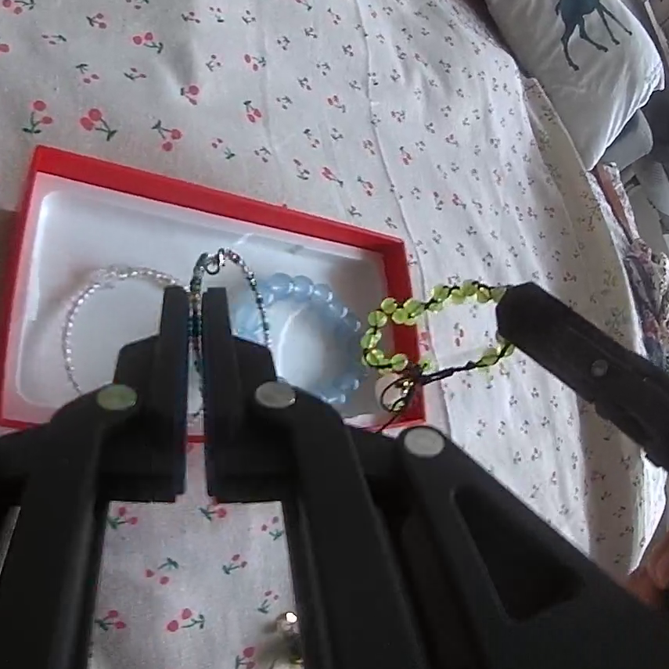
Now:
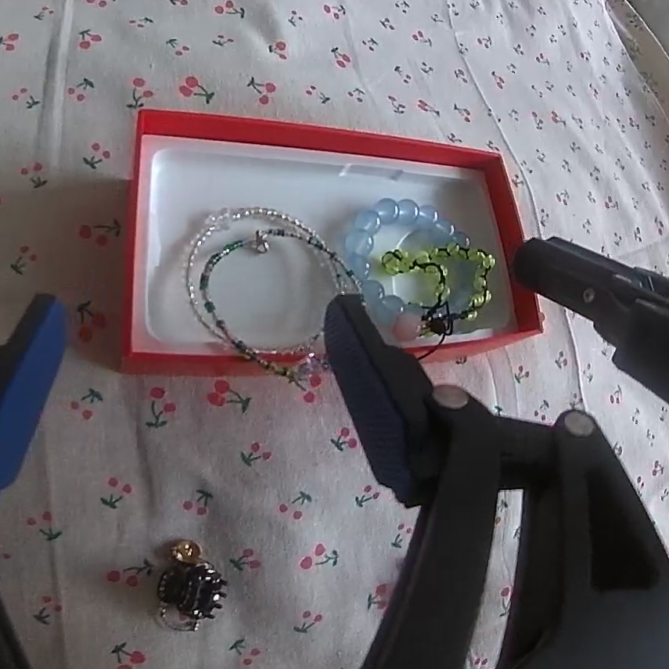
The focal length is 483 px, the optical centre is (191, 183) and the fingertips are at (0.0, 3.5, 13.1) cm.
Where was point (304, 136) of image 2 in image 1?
[202, 197]
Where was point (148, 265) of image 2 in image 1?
[25, 317]
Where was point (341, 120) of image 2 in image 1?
[242, 180]
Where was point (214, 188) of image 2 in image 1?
[103, 242]
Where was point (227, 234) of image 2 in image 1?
[111, 293]
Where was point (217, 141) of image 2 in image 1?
[113, 190]
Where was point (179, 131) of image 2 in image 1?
[75, 173]
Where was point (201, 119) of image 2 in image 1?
[99, 164]
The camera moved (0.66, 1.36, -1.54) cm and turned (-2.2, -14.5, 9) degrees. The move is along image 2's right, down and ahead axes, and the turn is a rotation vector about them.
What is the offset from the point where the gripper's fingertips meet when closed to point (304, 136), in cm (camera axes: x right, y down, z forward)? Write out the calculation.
Same point in image 1: (202, 197)
Lens distortion: small
With the camera's turn undone = (202, 197) rotated by (2.2, 14.5, -9) degrees = (328, 167)
Parallax in y = 167 − 136 = 31 px
Pixels from centre = 167 − 183 = -16 px
Depth = (focal length × move down − pixels from centre × move ahead) / parallax = (483 × 1.36 − (-16) × (-1.54)) / 31 = (656.88 − 24.64) / 31 = 632.24 / 31 = 20.4 cm
Right of the camera = (x − centre x) × depth / focal length = (304 − 191) × 20.4 / 483 = 4.8 cm
Down from the camera = (y − centre y) × depth / focal length = (136 − 183) × 20.4 / 483 = -2.0 cm
Offset = (right, down, depth) − fingertips = (4.8, -2.0, 20.4) − (0.0, 3.5, 13.1) = (4.8, -5.5, 7.3) cm
Between the fingers? no
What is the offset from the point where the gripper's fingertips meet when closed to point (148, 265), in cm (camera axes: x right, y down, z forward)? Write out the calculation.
Same point in image 1: (25, 317)
Lens distortion: too large to triangulate
Depth by eye ≈ 16.8 cm
Right of the camera = (x − centre x) × depth / focal length = (148 − 191) × 16.8 / 483 = -1.5 cm
Down from the camera = (y − centre y) × depth / focal length = (265 − 183) × 16.8 / 483 = 2.9 cm
Offset = (right, down, depth) − fingertips = (-1.5, 2.9, 16.8) − (0.0, 3.5, 13.1) = (-1.5, -0.6, 3.7) cm
Between the fingers? no
